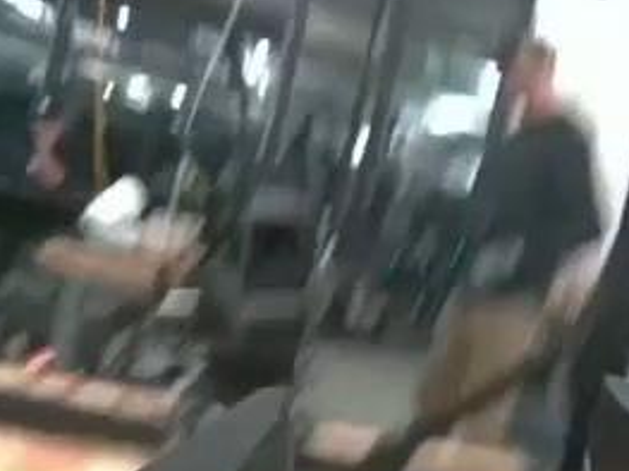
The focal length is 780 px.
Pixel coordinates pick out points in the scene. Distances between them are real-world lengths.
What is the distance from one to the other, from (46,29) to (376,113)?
6.192 feet

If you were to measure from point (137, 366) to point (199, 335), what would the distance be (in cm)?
256.9

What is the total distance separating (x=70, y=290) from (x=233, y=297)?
164.9 cm

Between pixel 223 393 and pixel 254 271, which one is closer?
pixel 254 271

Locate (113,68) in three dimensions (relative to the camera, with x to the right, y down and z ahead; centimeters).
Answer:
(-110.3, -92.1, 445.6)

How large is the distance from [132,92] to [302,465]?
12.915 ft

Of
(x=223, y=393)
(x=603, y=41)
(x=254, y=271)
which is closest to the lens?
(x=254, y=271)

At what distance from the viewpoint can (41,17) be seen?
14.683ft

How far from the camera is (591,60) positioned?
4063mm

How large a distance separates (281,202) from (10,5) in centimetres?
433.1

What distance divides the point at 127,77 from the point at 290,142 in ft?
3.185

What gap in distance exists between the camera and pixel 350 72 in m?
4.332

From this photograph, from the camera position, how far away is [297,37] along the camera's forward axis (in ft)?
14.280

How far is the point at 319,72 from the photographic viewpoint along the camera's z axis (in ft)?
14.276

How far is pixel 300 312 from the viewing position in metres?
0.630

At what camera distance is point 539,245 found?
229.4 cm

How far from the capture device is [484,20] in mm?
4217

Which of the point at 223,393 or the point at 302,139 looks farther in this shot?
the point at 302,139

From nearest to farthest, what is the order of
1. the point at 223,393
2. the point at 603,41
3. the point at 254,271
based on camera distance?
the point at 254,271
the point at 223,393
the point at 603,41

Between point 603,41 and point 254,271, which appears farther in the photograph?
point 603,41

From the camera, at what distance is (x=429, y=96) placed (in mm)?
4247

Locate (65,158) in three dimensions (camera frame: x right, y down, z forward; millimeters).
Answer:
(-1378, -420, 4476)

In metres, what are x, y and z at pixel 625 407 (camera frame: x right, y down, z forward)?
(0.038, 0.021, 0.091)
